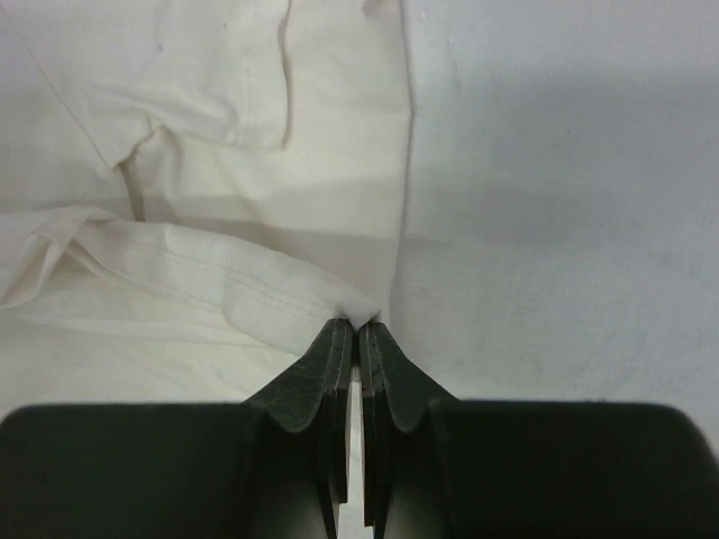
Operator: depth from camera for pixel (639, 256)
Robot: ~20.9cm.
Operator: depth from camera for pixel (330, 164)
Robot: ~21.2cm.
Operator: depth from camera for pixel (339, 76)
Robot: ~19.7cm.
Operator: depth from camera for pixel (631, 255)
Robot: ~20.9cm.
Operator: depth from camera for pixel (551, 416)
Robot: ~3.2cm.
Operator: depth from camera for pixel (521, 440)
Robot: ~3.1cm.
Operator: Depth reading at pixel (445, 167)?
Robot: ~20.8cm.
